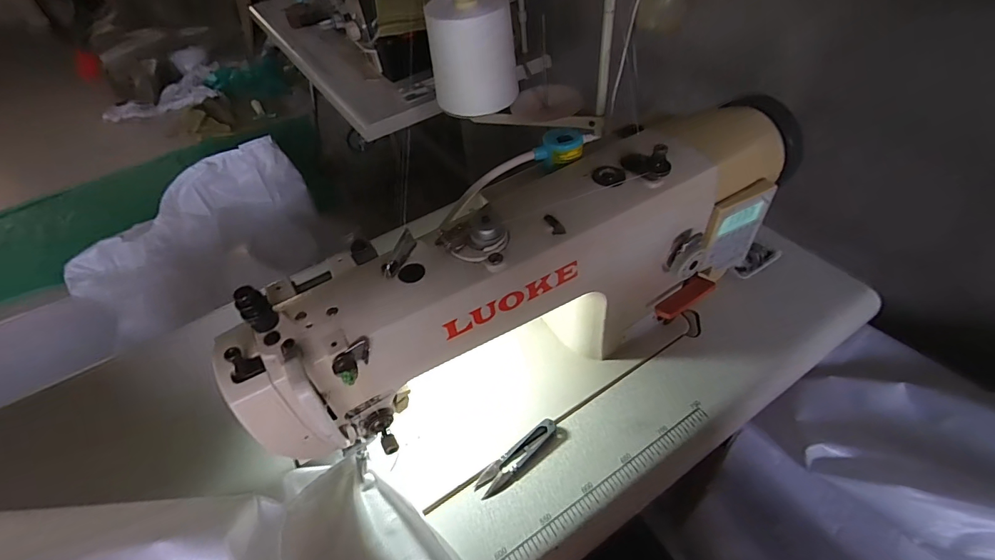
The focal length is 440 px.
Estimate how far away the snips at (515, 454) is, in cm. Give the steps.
Edges: (476, 491), (555, 423)
Physical size ~ 10.8 cm
Size in the image = sqrt((555 - 476)**2 + (491 - 423)**2) = 104 px
Depth = focal length * physical size / size in the image = 440 * 10.8 / 104 = 45.7 cm
